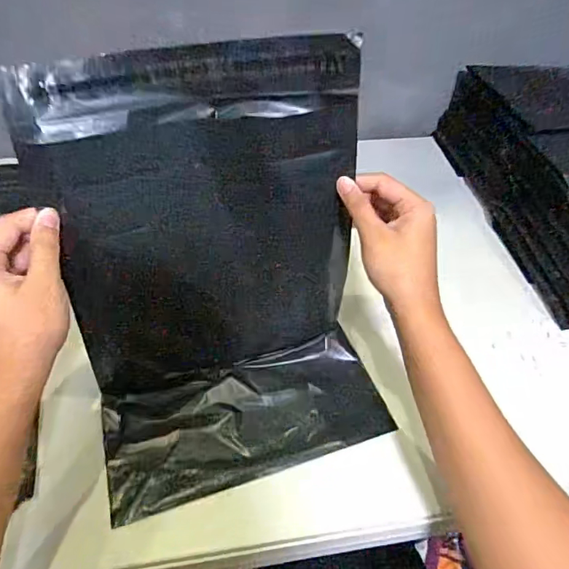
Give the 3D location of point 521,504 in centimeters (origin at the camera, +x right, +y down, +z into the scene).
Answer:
(16.6, 15.4, 33.7)

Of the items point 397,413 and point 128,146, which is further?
point 397,413

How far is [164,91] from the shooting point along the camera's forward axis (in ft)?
1.226

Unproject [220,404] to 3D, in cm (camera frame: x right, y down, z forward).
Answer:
(-6.6, 12.2, 48.2)

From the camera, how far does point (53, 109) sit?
0.338 metres

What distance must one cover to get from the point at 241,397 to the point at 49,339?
207mm

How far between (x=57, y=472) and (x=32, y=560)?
6.9 centimetres

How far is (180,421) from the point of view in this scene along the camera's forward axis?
1.539ft

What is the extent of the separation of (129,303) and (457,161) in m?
0.592

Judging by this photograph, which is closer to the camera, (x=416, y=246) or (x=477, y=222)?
(x=416, y=246)

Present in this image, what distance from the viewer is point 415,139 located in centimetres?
86.2

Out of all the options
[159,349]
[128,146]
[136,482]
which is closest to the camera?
[128,146]

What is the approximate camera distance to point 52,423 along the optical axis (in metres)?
0.459

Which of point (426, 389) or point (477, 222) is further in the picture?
point (477, 222)

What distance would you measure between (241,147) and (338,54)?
111 mm

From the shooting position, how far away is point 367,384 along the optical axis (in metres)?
0.509

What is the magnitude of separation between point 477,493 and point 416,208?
22.9 cm

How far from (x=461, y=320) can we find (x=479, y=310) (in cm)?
3.3

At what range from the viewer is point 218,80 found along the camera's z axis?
15.10 inches

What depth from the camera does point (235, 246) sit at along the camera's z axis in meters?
0.471

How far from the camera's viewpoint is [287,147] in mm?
419

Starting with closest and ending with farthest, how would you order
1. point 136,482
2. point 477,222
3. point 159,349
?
1. point 136,482
2. point 159,349
3. point 477,222

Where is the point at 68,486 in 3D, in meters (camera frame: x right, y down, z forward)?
(-0.192, 0.179, 0.420)
